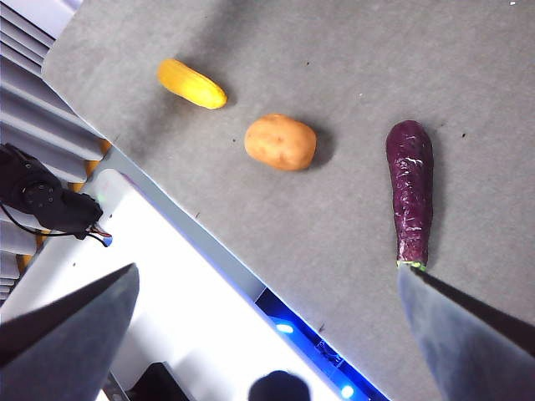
If a detector's box for the potato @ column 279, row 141 landed squarely on the eggplant, is the box displaced to the left or right of where it belongs?
A: right B: left
A
If the image were rotated 180 degrees, which side of the potato would the eggplant be on, right or left?
A: right B: left
B
